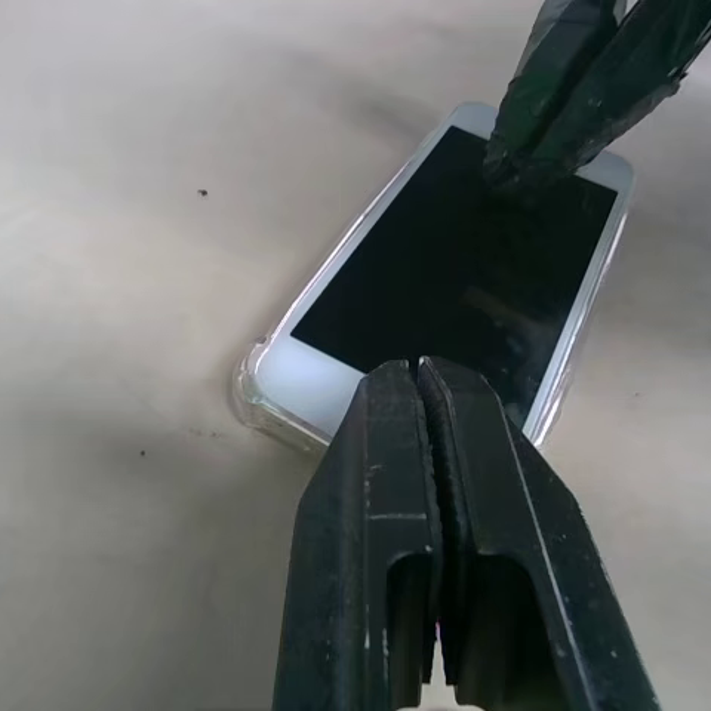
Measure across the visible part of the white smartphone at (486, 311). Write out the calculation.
Real size ≈ 5.9 cm
Endpoints: (331, 251), (574, 346)
Apparent size = √((574 − 331)² + (346 − 251)²) = 261 px
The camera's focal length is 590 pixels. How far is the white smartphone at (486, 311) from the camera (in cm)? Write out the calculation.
Distance from the camera = focal length × real size / apparent size = 590 × 5.9 / 261 = 13.3 cm
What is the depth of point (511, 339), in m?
0.13
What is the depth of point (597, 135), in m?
0.12
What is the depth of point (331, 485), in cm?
6.6
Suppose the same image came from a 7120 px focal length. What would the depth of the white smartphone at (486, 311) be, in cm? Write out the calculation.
Distance from the camera = focal length × real size / apparent size = 7120 × 5.9 / 261 = 161.0 cm
